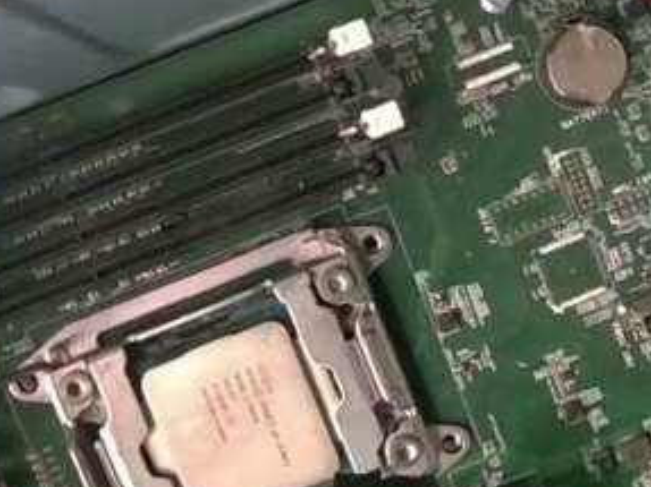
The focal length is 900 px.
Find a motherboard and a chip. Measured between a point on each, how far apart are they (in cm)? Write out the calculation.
Motherboard: pixel (427, 225), depth: about 23.3 cm
Chip: pixel (239, 436), depth: about 22.4 cm
Difference across the image: about 7.1 cm
Depth difference = 23.3 - 22.4 = 0.9 cm
Straight-line distance = sqrt(difference across the image^2 + depth difference^2) = sqrt(7.1^2 + 0.9^2) = 7.2 cm
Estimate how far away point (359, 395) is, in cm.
22.7
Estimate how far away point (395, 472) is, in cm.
22.9
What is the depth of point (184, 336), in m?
0.228
